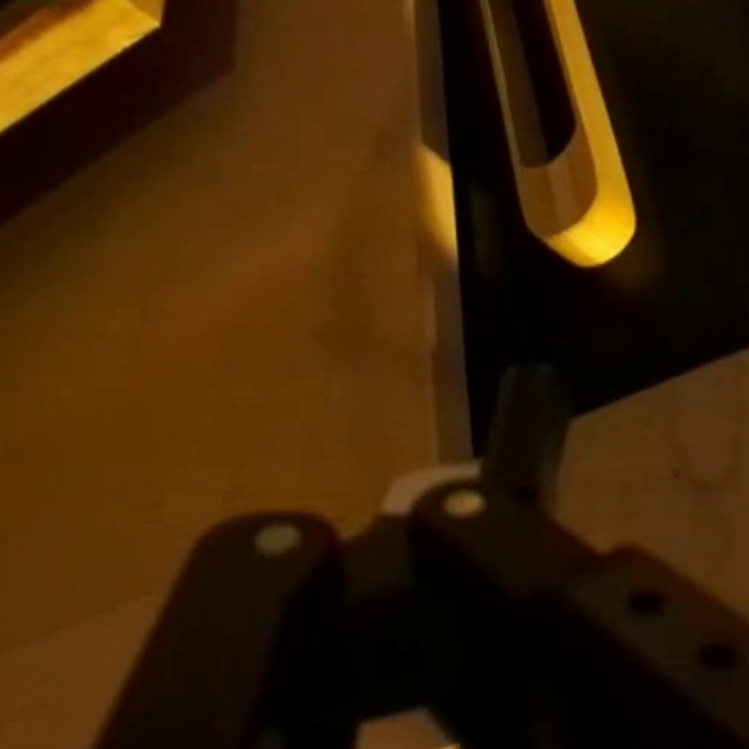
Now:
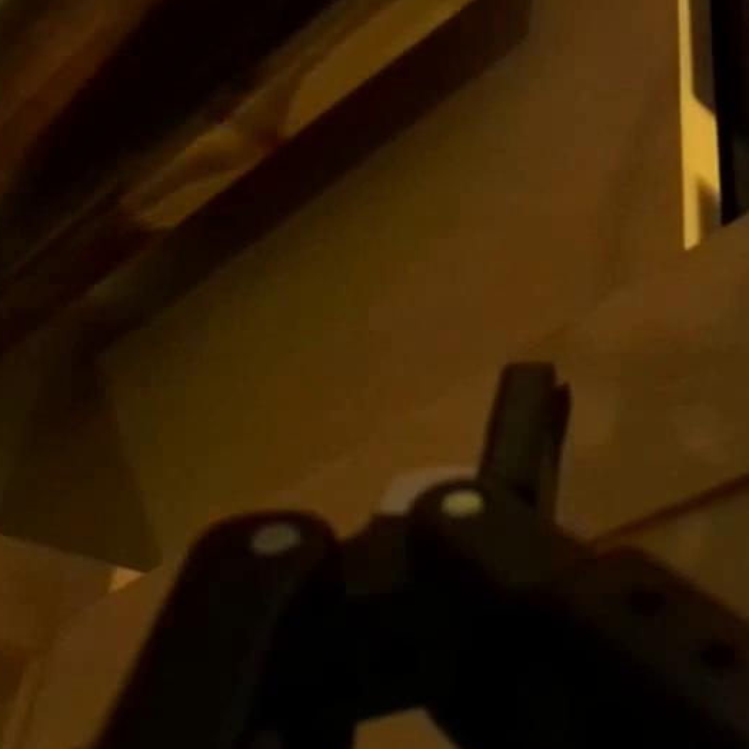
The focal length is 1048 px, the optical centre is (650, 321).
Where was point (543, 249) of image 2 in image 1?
[255, 319]
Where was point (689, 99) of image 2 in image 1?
[421, 149]
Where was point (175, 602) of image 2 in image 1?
on the gripper
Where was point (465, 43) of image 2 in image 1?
[156, 71]
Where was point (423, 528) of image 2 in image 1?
on the gripper
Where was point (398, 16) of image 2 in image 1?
[61, 44]
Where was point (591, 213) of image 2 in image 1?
[310, 278]
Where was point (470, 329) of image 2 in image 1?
[167, 413]
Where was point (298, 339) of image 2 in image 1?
out of view
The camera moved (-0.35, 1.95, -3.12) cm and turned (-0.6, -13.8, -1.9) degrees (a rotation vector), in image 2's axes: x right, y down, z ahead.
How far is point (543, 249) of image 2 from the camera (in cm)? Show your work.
Match in image 1: (255, 319)
Lens distortion: small
With the camera's turn undone = (255, 319) rotated by (0.6, 13.8, 1.9) degrees = (524, 300)
Shift in y = 300 - 249 = 51 px
Pixels from centre = 300 - 321 = -21 px
Depth = (focal length * move down - pixels from centre * move ahead) / shift = (1048 * 1.95 - (-21) * (-3.12)) / 51 = (2043.6 - 65.52) / 51 = 1978.08 / 51 = 38.8 cm
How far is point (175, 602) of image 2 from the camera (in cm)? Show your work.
Match in image 1: it moves with the camera, so can't triangulate
Depth by eye ≈ 9.9 cm
